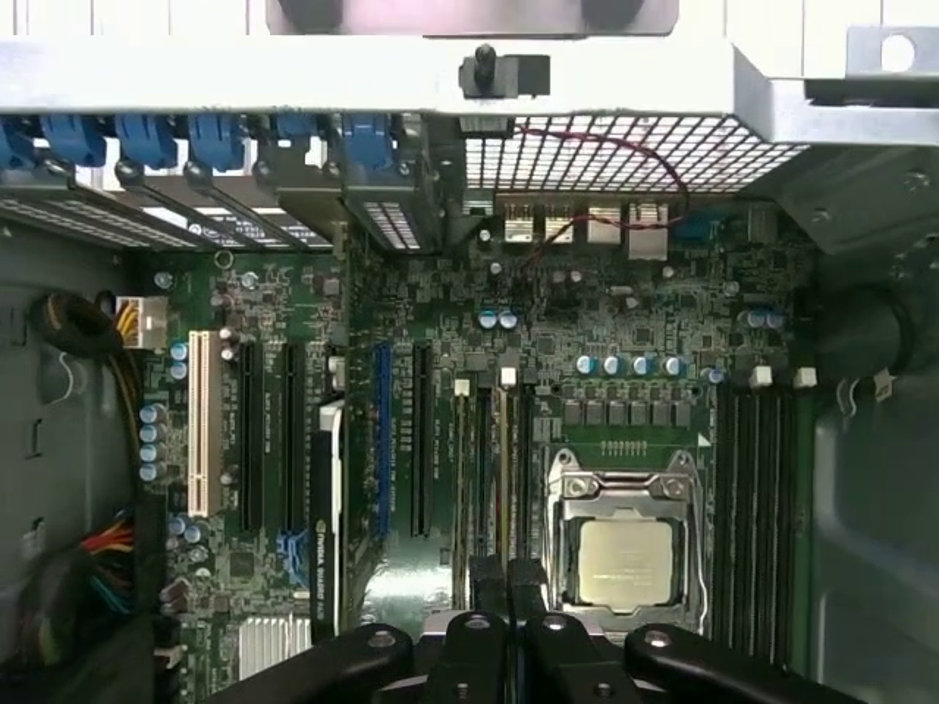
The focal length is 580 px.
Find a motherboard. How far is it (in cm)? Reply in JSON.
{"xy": [376, 424], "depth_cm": 25.2}
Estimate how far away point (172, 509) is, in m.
0.27
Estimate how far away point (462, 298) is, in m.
0.28
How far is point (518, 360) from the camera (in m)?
0.27
